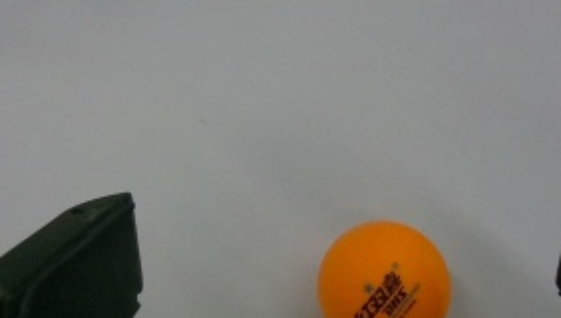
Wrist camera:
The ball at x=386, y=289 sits 0.109 meters from the camera.
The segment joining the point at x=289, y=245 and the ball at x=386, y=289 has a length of 0.054 meters.
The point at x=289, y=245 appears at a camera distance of 0.158 meters.
